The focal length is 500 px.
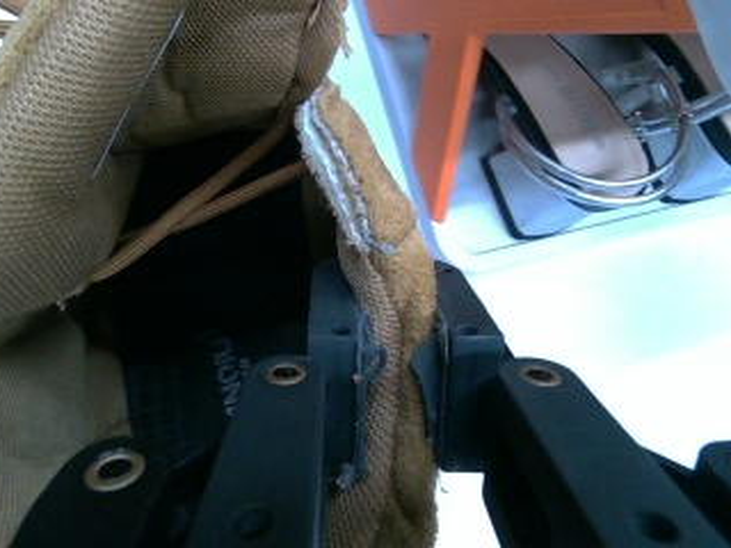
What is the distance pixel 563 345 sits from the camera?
276mm

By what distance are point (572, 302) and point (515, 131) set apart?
0.378 feet

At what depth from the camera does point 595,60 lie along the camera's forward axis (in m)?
0.263

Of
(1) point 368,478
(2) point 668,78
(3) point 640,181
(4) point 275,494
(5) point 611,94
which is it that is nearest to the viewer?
(4) point 275,494

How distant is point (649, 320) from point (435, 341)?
0.262 m

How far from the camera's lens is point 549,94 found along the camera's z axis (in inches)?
9.37

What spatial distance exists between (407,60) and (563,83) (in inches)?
3.24

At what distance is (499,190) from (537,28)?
114mm

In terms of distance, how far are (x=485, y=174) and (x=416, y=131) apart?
0.165ft

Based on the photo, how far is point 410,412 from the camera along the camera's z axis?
8.4 cm

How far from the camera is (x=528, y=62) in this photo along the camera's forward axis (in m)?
0.245

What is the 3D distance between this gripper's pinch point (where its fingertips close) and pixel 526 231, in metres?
0.174

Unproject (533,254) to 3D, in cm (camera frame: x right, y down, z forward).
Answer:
(9.0, -1.0, 27.1)

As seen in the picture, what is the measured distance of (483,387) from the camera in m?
0.080

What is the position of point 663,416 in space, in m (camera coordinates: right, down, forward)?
(0.167, 0.080, 0.286)

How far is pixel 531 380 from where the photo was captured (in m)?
0.073

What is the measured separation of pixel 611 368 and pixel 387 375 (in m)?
0.242

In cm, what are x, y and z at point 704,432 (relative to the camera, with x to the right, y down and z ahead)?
(19.3, 9.1, 29.1)

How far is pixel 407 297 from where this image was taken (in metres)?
0.085

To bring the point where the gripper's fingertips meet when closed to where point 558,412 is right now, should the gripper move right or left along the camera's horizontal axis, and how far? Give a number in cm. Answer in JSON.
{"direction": "right", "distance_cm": 2.2}

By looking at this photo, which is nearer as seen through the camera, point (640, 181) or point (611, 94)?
point (640, 181)

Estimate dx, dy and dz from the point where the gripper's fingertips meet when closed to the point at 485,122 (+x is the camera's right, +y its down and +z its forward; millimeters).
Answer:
(63, -93, 169)

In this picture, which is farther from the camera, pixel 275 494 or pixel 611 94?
pixel 611 94

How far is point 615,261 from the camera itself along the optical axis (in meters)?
0.298

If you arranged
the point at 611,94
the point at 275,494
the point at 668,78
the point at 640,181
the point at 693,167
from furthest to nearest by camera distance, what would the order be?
the point at 693,167 → the point at 611,94 → the point at 668,78 → the point at 640,181 → the point at 275,494

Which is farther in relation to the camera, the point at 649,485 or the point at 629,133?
the point at 629,133

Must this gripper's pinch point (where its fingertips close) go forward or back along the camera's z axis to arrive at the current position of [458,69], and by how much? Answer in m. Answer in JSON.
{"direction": "forward", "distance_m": 0.092}
